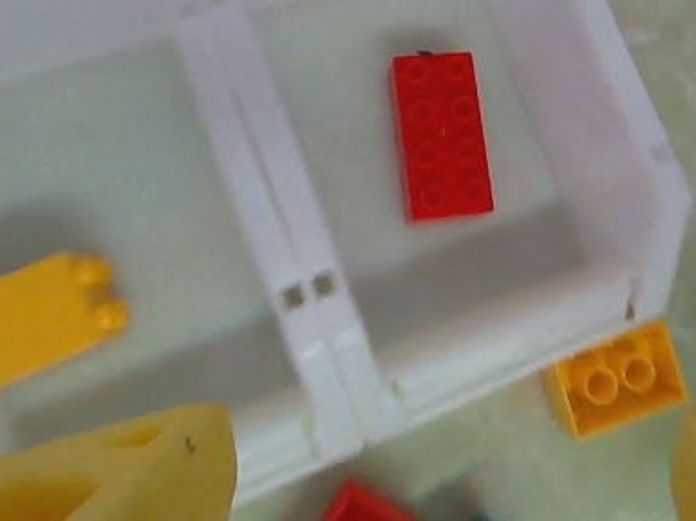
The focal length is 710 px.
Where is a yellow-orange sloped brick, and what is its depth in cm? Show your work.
Location: (33, 313)
Endpoints: (19, 270), (57, 364)
Size in pixels = √((57 − 19)² + (364 − 270)²) = 101 px
Real size ≈ 3.2 cm
Depth = focal length × real size / size in pixels = 710 × 3.2 / 101 = 22.5 cm
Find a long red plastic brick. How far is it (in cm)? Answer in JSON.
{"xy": [442, 136], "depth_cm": 26.9}
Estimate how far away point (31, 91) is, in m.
0.27
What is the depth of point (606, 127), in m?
0.24
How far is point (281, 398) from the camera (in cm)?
23.6
